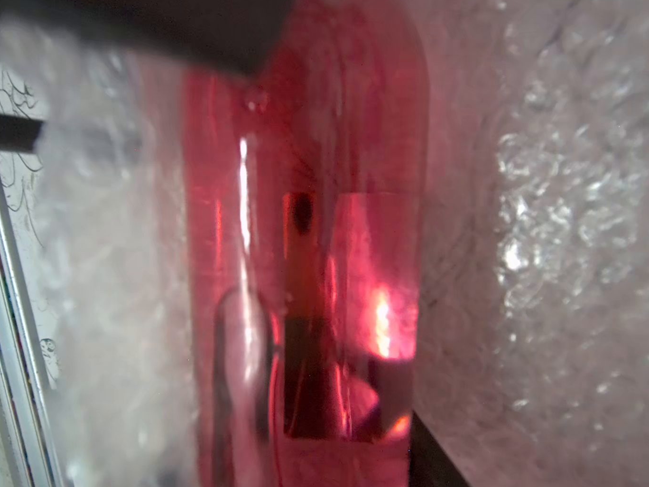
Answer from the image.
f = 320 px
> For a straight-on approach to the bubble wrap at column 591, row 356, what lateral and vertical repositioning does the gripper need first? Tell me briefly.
Slide 2.8 inches right and 1.2 inches up.
